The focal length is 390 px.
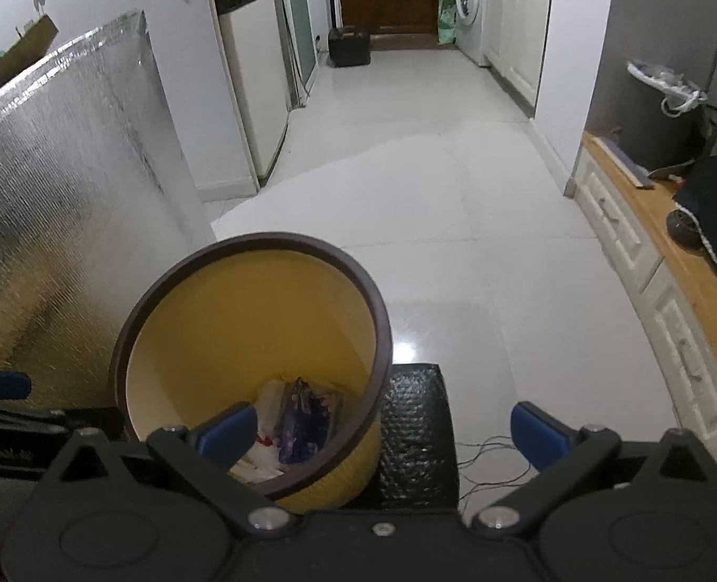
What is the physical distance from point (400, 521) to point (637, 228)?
104.4 cm

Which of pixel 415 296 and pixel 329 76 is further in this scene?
pixel 329 76

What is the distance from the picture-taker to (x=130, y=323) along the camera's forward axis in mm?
327

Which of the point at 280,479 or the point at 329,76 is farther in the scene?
the point at 329,76

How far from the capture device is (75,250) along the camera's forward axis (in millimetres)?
332

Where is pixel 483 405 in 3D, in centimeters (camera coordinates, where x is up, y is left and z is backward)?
(-23.9, -25.8, -76.8)

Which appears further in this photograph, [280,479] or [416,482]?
[416,482]

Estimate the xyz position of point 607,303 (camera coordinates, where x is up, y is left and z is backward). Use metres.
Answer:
(-0.028, -0.655, -0.889)

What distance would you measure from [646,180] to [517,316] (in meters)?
0.528

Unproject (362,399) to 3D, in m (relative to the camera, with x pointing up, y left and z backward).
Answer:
(-0.074, -0.002, -0.262)

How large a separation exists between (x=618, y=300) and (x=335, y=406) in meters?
0.832

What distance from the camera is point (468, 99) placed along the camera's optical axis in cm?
172.1

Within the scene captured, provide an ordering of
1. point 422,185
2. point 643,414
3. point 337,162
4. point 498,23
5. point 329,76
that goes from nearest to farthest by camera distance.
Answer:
point 643,414
point 422,185
point 337,162
point 498,23
point 329,76

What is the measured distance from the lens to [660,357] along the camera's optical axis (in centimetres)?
73.7

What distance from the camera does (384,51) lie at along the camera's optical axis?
7.699 feet

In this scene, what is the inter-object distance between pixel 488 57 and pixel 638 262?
1650mm

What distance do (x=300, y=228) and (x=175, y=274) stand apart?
32.75 inches

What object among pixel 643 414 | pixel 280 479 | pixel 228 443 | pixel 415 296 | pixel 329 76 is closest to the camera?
pixel 228 443

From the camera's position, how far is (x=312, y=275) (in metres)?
0.385

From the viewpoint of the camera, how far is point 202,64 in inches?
37.23

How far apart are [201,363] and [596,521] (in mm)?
442

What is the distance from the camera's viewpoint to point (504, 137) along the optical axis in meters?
1.454

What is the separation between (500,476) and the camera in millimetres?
663
